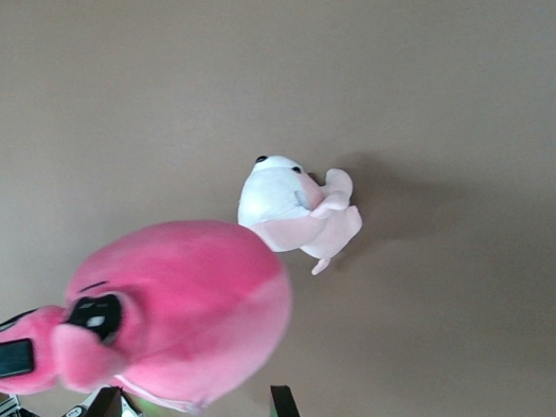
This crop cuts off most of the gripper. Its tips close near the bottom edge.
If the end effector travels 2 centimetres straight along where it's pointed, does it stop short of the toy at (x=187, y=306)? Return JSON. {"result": false}
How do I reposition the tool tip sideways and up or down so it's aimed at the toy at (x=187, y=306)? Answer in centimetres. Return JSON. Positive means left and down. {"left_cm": 0, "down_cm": -4}
